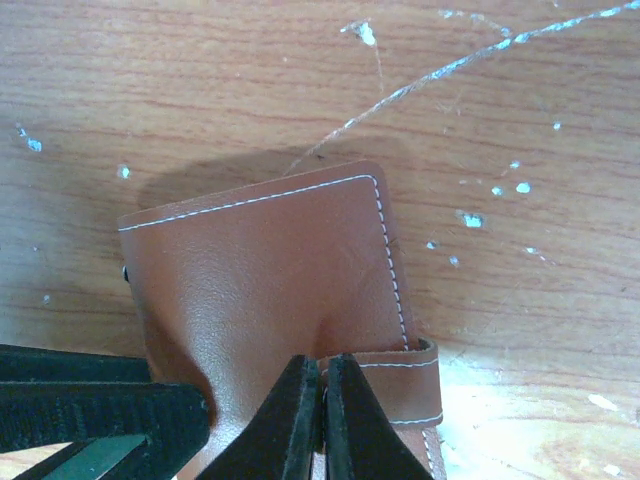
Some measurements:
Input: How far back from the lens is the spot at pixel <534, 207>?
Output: Approx. 10.3 cm.
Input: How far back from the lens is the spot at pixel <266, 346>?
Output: Approx. 10.1 cm.
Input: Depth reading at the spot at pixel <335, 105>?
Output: Approx. 10.7 cm.
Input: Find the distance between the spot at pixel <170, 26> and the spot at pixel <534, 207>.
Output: Approx. 11.2 cm.
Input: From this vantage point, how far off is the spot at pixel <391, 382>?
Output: Approx. 9.8 cm.
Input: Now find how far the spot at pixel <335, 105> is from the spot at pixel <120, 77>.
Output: Approx. 6.4 cm.
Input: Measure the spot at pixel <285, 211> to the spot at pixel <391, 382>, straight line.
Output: Approx. 5.0 cm.
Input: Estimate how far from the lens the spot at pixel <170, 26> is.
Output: Approx. 11.0 cm.
